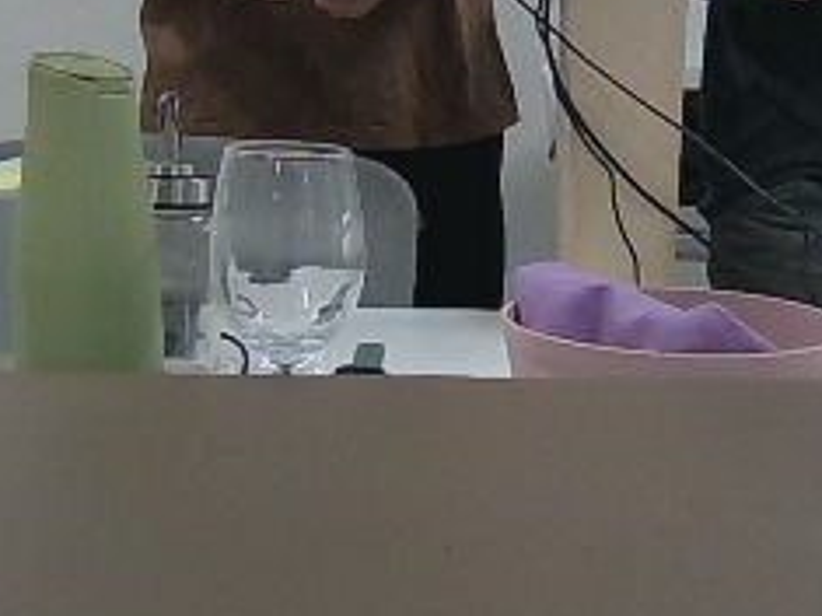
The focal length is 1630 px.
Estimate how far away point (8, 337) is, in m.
0.820
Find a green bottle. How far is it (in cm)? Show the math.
Pixel: (89, 316)
Opposite edges: (19, 211), (148, 211)
Span in the image = 148 - 19 = 129 px
Actual span: about 5.8 cm
Distance = focal length * actual span / span in the image = 1630 * 5.8 / 129 = 73.3 cm
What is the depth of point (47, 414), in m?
0.647
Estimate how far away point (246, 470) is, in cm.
58.6
